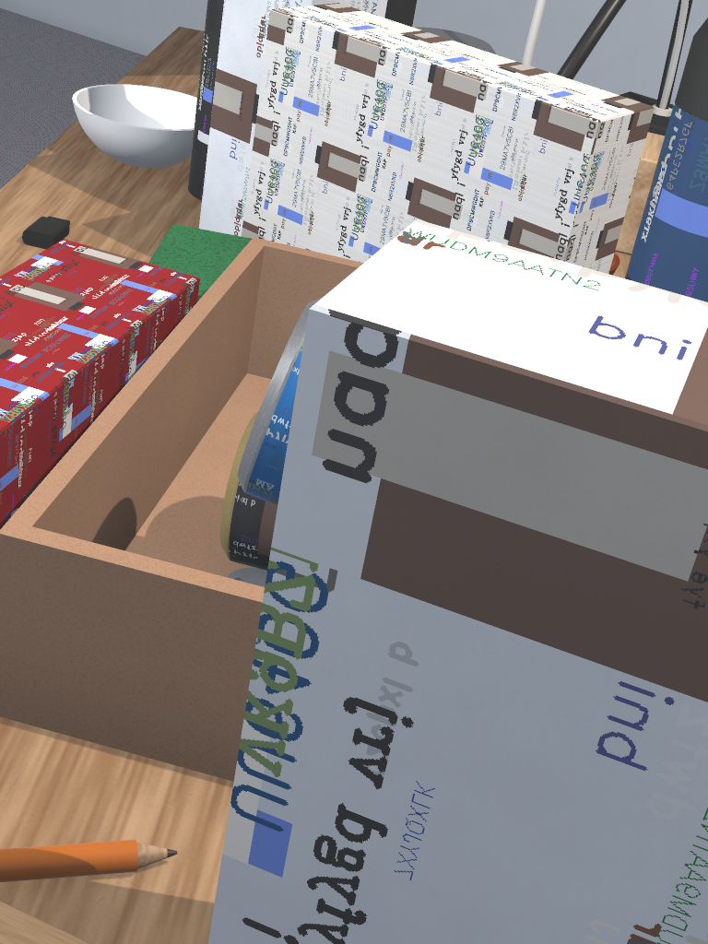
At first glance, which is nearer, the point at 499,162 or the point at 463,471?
the point at 463,471

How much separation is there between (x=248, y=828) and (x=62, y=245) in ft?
1.31

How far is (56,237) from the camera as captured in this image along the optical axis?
2.690 feet

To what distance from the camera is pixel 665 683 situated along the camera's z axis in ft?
0.84

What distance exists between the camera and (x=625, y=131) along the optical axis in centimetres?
67.0

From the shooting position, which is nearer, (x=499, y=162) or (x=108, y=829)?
(x=108, y=829)

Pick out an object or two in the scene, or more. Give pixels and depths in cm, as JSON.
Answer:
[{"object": "plug", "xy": [46, 232], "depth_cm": 81.7}]

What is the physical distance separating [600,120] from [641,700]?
17.47 inches

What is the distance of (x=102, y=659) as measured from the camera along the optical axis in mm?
442

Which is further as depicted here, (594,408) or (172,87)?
(172,87)

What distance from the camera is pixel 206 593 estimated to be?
16.57 inches

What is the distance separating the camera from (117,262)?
635 millimetres

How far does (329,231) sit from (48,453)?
28.4 centimetres

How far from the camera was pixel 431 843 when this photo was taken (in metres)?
0.29

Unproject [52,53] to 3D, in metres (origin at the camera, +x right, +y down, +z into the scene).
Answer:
(-1.028, -1.423, 4.594)

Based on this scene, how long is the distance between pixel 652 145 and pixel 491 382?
803 millimetres

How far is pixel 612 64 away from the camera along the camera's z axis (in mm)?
3951

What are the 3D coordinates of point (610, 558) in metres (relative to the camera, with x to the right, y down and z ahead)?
(0.047, 0.016, 0.248)
